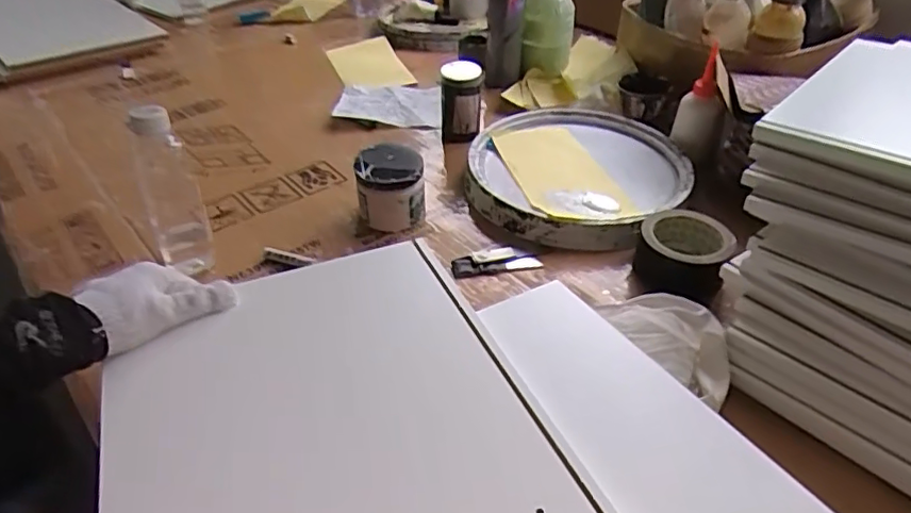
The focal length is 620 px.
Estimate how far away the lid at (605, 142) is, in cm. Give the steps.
Opposite edges: (466, 166), (693, 188)
Real size ~ 30.3 cm
Size in pixels = sqrt((693 - 466)**2 + (188 - 166)**2) = 228 px
Depth = focal length * real size / size in pixels = 620 * 30.3 / 228 = 82.4 cm
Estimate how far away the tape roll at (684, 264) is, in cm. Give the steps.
Opposite edges: (639, 232), (733, 256)
Real size ~ 10.8 cm
Size in pixels = sqrt((733 - 639)**2 + (256 - 232)**2) = 97 px
Depth = focal length * real size / size in pixels = 620 * 10.8 / 97 = 69.0 cm
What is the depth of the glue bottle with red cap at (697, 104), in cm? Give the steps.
Opposite edges: (718, 45), (688, 157)
Real size ~ 15.0 cm
Size in pixels = sqrt((718 - 688)**2 + (157 - 45)**2) = 116 px
Depth = focal length * real size / size in pixels = 620 * 15.0 / 116 = 80.2 cm
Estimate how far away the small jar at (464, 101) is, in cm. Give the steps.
Opposite edges: (460, 60), (462, 143)
Real size ~ 11.4 cm
Size in pixels = sqrt((462 - 460)**2 + (143 - 60)**2) = 83 px
Depth = focal length * real size / size in pixels = 620 * 11.4 / 83 = 85.2 cm
